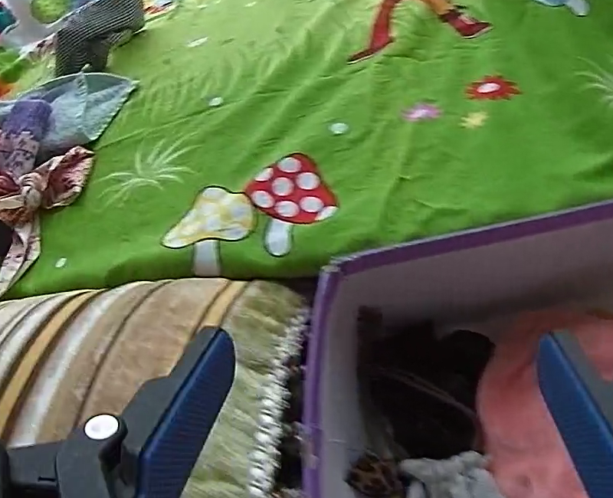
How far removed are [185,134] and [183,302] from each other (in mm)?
169

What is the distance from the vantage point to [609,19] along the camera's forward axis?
0.817ft

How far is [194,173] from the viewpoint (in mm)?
325

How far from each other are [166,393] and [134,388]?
0.106 m

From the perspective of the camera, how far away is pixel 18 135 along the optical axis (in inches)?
14.29

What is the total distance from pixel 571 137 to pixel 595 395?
0.213m

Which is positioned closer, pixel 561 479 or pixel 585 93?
pixel 561 479

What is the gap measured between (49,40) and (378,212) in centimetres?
64.9

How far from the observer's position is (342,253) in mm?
253

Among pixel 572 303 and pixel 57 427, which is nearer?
pixel 57 427

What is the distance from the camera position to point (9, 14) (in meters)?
0.626

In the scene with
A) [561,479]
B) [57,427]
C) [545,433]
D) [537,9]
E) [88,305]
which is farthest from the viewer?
[537,9]

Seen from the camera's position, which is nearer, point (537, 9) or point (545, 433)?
point (545, 433)

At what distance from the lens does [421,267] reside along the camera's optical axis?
0.802 ft

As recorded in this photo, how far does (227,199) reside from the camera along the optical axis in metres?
0.297

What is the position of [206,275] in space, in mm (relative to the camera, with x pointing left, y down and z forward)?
(59, 16, 272)

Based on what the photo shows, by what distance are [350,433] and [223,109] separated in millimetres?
251

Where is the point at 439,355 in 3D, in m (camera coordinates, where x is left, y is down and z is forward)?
(-0.079, 0.066, 0.275)

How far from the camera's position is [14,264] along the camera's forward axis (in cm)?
31.9

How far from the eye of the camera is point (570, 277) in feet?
0.845

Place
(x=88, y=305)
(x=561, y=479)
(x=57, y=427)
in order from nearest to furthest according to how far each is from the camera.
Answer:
(x=57, y=427) < (x=561, y=479) < (x=88, y=305)

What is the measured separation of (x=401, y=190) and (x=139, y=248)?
0.558 feet

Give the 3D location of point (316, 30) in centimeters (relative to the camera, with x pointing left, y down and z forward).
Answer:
(-0.4, -19.0, 38.1)
